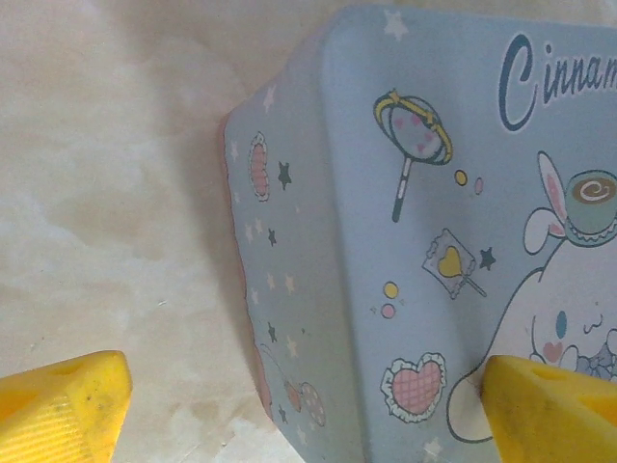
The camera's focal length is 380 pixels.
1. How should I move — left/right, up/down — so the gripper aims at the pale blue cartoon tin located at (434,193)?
Right 0.027m and up 0.044m.
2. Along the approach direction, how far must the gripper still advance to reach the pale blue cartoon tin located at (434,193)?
0.008m.
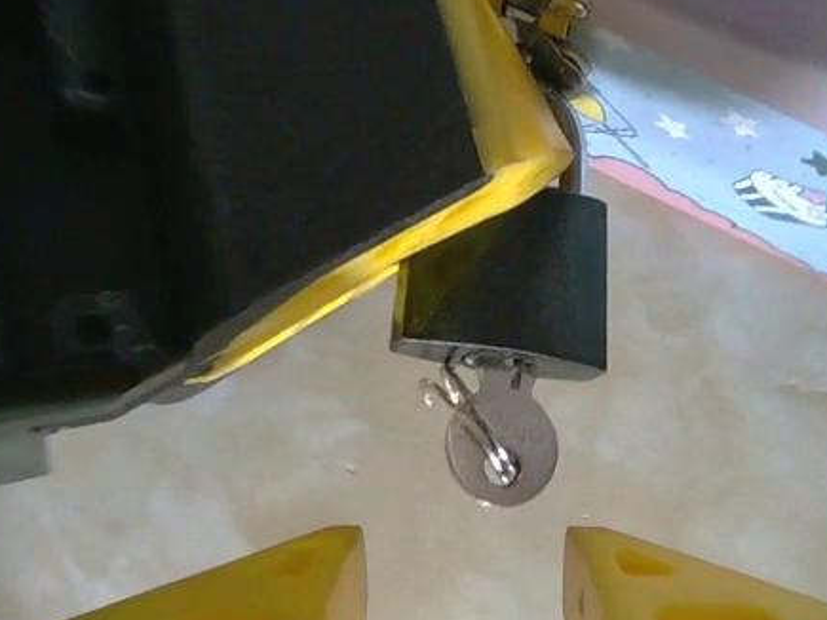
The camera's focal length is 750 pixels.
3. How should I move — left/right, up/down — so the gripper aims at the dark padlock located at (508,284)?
Right 0.006m and up 0.026m.
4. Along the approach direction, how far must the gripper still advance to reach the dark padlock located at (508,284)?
0.026m.
